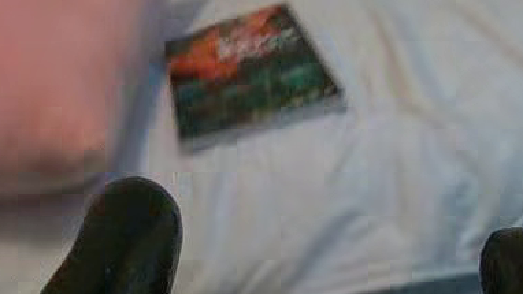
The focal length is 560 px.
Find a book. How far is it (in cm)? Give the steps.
Position in the image: (248, 71)
Endpoints: (173, 94), (317, 54)
Span in the image = sqrt((317 - 173)^2 + (94 - 54)^2) = 149 px
Real span: about 13.5 cm
Depth = focal length * real span / span in the image = 560 * 13.5 / 149 = 50.7 cm
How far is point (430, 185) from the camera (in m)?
0.395
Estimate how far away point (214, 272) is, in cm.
39.6
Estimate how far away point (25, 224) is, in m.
0.425
